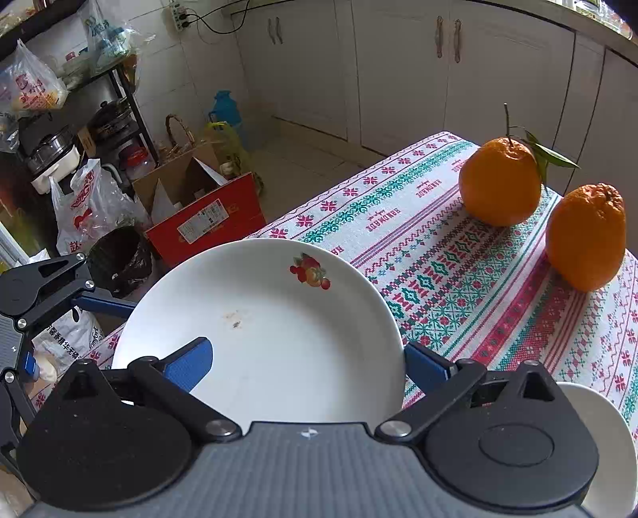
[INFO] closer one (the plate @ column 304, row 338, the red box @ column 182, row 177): the plate
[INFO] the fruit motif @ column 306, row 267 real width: 0.6 in
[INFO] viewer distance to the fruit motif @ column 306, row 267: 7.4 in
